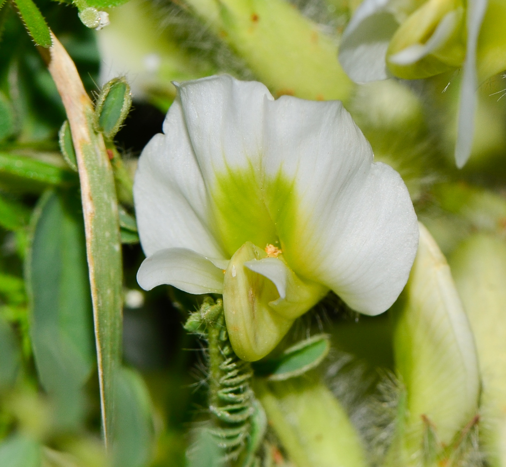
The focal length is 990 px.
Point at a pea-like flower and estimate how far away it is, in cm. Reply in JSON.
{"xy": [269, 208], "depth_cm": 7.5}
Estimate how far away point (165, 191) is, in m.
0.075
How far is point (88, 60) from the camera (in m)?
0.095
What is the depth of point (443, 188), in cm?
10.3
